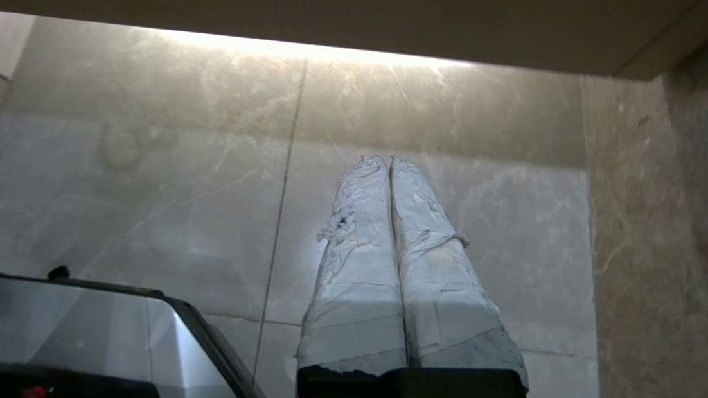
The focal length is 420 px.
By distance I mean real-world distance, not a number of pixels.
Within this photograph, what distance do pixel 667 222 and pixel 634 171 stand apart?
0.349 feet

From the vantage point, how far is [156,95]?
0.815 meters

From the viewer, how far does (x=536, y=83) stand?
0.853 m

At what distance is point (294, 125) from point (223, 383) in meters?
0.491

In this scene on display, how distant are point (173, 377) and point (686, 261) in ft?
2.208

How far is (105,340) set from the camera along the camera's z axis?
459 mm

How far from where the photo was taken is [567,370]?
0.704m

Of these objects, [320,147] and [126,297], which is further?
[320,147]

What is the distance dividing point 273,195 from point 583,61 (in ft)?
1.781

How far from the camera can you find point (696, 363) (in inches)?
21.39

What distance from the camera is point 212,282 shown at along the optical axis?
0.721 m

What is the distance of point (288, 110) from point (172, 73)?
25.0cm

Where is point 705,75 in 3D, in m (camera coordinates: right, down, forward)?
(0.474, -0.167, 0.556)

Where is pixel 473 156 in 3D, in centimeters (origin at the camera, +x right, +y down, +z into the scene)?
(22.9, -8.2, 80.0)

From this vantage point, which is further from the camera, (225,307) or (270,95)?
(270,95)

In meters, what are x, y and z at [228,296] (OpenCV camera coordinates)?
(-0.216, 0.169, 0.715)

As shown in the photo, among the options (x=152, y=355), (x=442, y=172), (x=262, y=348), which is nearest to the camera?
(x=152, y=355)

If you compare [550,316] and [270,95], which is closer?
[550,316]

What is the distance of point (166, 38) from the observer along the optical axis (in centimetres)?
85.7

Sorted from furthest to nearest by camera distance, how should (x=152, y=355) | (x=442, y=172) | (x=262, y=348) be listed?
1. (x=442, y=172)
2. (x=262, y=348)
3. (x=152, y=355)

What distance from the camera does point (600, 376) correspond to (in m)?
0.710

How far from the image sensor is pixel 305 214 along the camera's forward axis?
759 mm

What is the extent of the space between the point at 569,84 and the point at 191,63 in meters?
0.778
